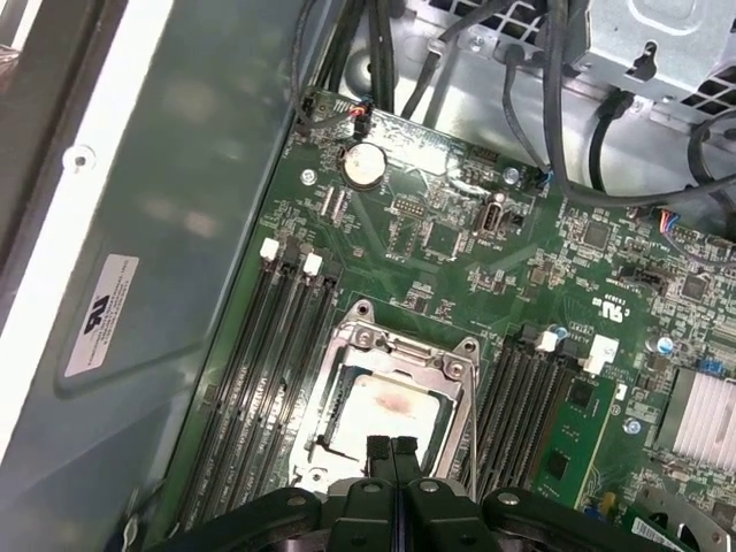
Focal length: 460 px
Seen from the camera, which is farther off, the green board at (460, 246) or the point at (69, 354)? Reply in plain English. The farther one is the green board at (460, 246).
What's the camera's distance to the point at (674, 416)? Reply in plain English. It's 223 mm away.
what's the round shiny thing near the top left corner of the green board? it's a coin cell battery.
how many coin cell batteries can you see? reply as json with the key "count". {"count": 1}
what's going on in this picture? a black gripper is reaching over a green motherboard inside an open metal computer case, with cables running along the top.
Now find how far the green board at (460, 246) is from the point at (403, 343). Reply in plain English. About 56 mm, straight-line.
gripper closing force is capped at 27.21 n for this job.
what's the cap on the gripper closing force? 27.21 n
